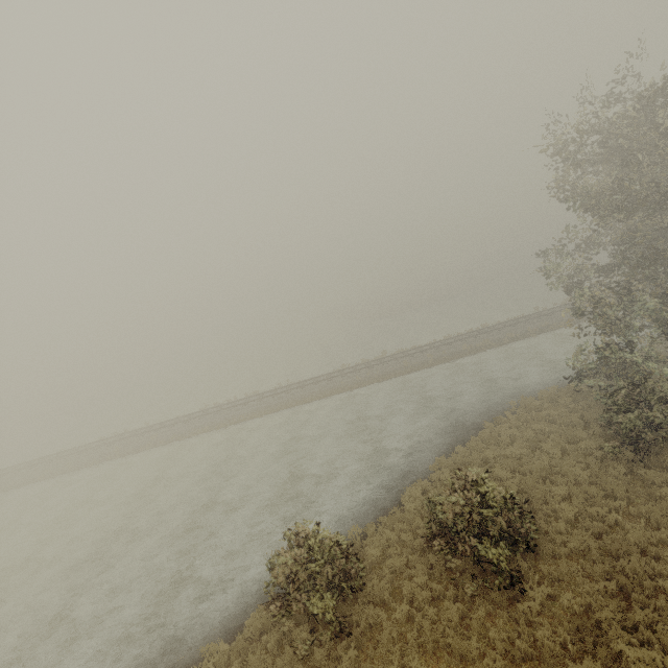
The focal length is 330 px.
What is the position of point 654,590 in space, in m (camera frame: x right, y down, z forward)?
(8.75, 6.98, 9.10)

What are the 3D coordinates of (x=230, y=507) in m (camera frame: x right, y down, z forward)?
(-5.71, 9.55, 18.36)

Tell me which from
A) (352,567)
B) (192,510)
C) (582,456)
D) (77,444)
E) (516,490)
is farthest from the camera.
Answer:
(77,444)

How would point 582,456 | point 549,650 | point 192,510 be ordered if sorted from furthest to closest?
1. point 192,510
2. point 582,456
3. point 549,650

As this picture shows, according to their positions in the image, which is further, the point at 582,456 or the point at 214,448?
the point at 214,448

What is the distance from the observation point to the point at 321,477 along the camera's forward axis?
18812mm

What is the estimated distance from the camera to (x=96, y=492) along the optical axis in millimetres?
25062

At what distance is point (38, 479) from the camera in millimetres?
28594

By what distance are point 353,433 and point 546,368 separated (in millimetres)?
15130

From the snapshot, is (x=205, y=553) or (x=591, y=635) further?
(x=205, y=553)

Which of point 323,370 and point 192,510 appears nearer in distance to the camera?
point 192,510

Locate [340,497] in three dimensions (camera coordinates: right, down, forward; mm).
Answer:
(338, 8138, 16641)

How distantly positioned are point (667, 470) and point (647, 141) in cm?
1246

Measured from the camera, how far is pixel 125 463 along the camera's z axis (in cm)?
2877

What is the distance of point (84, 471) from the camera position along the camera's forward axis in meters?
29.0

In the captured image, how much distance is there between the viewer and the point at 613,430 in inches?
559

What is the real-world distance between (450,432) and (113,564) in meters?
18.8

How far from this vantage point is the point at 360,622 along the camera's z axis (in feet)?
33.1

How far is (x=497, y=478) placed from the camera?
1469 centimetres

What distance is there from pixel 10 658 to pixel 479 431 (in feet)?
72.7
